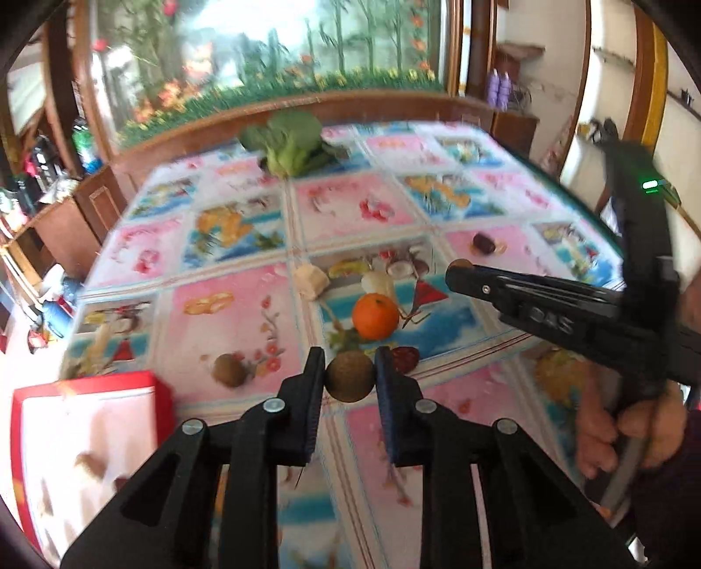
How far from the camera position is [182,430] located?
61 millimetres

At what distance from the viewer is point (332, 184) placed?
34.8 cm

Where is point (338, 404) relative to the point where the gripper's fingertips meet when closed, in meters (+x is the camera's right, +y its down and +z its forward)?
(-0.006, 0.042, 0.035)

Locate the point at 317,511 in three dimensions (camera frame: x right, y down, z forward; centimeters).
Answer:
(-1.8, 13.2, 11.8)

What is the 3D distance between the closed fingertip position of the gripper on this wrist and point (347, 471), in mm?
76

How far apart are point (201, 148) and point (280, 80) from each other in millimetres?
466

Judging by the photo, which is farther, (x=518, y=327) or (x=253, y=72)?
(x=253, y=72)

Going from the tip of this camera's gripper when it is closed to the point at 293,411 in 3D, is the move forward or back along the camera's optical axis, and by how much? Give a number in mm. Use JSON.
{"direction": "back", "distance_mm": 53}

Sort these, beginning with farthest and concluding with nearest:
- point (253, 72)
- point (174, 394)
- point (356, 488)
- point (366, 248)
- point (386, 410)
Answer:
point (253, 72), point (366, 248), point (174, 394), point (356, 488), point (386, 410)

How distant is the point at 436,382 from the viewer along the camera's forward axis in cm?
17.3

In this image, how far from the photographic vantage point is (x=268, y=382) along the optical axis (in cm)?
17.6

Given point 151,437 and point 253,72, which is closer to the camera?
point 151,437

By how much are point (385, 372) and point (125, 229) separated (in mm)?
431

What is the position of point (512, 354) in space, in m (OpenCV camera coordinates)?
(0.132, 0.053, 0.182)

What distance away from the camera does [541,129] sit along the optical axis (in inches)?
43.20

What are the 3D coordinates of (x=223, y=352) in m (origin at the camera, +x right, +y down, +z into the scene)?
(-0.097, 0.050, 0.191)

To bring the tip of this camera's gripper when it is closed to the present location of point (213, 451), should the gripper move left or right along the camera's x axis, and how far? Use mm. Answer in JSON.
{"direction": "left", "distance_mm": 40}

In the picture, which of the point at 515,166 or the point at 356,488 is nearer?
the point at 356,488

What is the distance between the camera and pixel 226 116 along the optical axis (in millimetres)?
885

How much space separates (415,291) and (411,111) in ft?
4.174

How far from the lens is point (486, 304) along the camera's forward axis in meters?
0.215

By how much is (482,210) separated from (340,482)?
33.5 centimetres

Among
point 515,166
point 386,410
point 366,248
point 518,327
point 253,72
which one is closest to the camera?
point 386,410

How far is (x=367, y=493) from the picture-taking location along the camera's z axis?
0.414 ft

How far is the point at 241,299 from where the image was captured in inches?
8.86

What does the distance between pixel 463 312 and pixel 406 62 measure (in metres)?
1.397

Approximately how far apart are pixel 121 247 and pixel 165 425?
28.7cm
